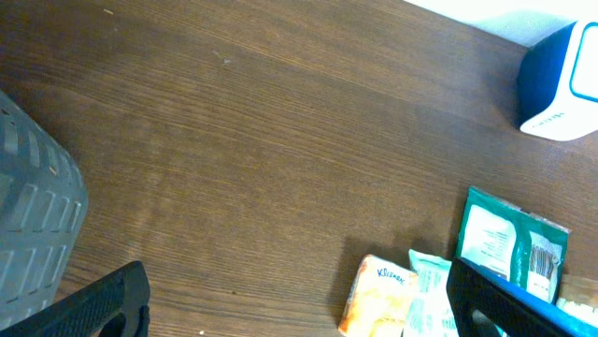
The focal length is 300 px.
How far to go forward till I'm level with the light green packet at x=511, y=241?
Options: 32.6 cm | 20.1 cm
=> 20.1 cm
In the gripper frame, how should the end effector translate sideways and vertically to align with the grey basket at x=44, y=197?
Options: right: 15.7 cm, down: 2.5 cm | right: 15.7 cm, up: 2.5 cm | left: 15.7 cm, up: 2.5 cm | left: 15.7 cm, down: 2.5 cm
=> left: 15.7 cm, down: 2.5 cm
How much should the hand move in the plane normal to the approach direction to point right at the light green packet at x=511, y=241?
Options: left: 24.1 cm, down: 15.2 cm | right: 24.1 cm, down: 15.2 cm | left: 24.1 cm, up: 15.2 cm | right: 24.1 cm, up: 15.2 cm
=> right: 24.1 cm, down: 15.2 cm
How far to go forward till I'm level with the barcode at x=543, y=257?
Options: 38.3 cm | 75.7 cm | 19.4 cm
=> 19.4 cm
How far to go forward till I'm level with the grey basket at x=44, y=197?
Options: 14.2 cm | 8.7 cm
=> 8.7 cm
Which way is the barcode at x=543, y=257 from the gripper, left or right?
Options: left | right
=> right
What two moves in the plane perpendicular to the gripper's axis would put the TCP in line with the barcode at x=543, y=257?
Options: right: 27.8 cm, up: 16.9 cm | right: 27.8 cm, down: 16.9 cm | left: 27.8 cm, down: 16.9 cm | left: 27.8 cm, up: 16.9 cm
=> right: 27.8 cm, down: 16.9 cm
